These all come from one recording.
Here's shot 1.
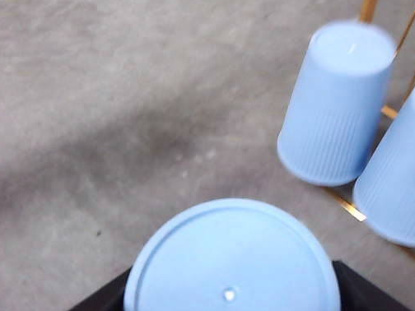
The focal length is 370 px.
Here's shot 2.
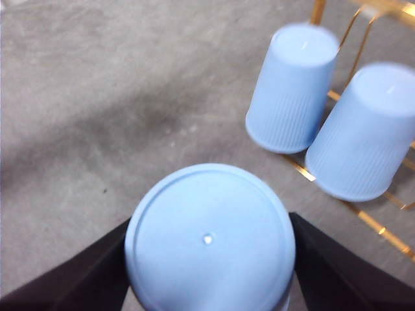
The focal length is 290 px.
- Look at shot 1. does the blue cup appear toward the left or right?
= right
